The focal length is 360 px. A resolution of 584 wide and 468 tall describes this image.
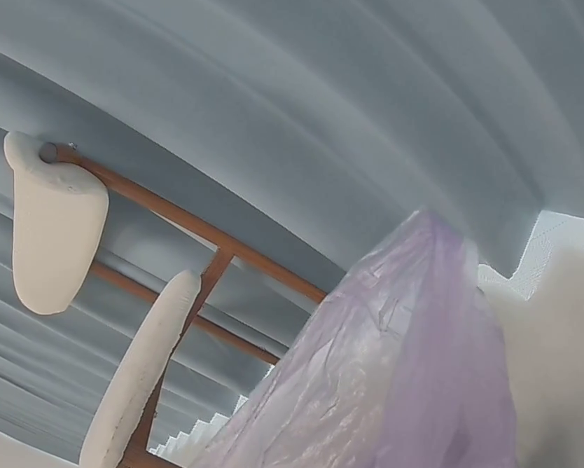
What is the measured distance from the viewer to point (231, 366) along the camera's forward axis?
3.221 ft

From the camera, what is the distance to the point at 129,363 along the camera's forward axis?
429mm

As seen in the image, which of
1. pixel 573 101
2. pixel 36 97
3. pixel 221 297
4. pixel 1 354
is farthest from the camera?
pixel 1 354

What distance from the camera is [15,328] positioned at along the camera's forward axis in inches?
38.01

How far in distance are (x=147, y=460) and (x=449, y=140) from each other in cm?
57.2

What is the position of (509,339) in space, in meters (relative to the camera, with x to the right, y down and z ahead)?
(0.337, 0.144, 0.490)

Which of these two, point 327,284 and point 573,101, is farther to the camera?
point 327,284

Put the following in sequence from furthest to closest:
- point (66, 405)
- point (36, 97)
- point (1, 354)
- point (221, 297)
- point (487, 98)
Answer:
point (66, 405) → point (1, 354) → point (221, 297) → point (36, 97) → point (487, 98)

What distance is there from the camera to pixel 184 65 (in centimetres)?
51.0

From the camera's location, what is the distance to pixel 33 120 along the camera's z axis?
1.836 ft

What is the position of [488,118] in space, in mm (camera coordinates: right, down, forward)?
(264, -173, 479)

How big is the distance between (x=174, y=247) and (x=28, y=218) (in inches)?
12.22

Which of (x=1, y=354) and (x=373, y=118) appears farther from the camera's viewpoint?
(x=1, y=354)

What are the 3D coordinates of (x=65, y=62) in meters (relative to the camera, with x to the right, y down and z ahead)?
(-0.306, -0.256, 0.467)

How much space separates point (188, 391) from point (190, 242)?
1.776 feet

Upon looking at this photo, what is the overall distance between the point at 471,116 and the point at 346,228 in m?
0.256

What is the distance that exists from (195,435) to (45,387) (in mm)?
688

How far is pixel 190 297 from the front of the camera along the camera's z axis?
526mm

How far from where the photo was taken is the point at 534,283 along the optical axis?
51.4cm

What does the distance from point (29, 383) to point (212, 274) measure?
129.0 cm

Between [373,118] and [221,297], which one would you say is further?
[221,297]

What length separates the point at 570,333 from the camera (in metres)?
0.411

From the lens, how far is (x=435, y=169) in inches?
18.95
